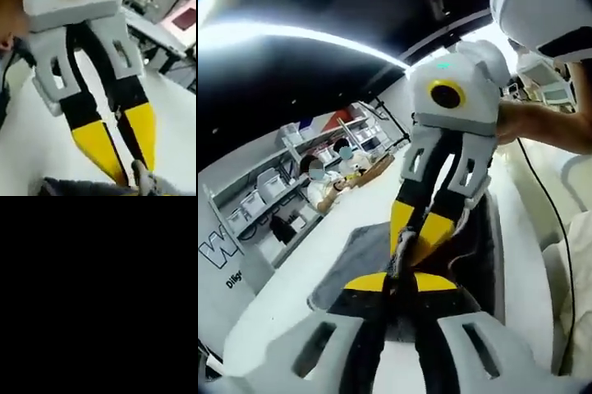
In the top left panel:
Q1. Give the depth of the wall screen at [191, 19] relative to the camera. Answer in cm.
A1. 65.3

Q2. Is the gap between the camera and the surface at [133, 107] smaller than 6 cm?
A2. no

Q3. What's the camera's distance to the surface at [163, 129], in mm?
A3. 385

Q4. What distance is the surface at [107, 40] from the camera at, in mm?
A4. 152

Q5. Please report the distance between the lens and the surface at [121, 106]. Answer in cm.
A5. 13.9

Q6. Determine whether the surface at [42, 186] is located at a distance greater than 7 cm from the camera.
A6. yes

